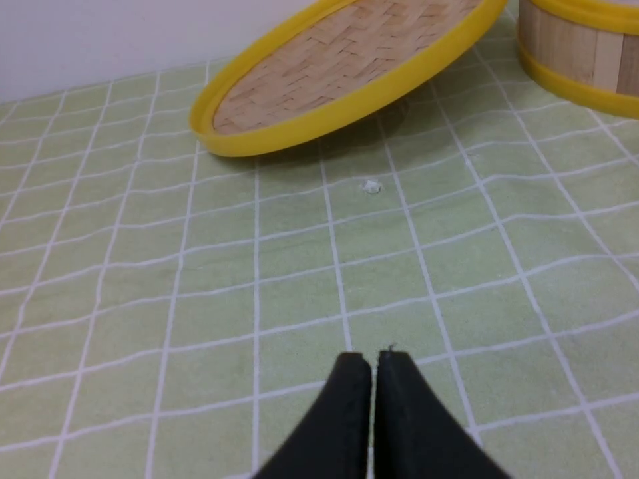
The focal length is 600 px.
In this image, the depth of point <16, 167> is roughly 51.8 centimetres.
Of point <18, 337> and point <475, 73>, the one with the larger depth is point <475, 73>.
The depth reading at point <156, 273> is 37.6 centimetres.
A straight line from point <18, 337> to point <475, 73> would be 37.3 centimetres long.
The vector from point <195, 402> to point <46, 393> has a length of 8.4 centimetres.
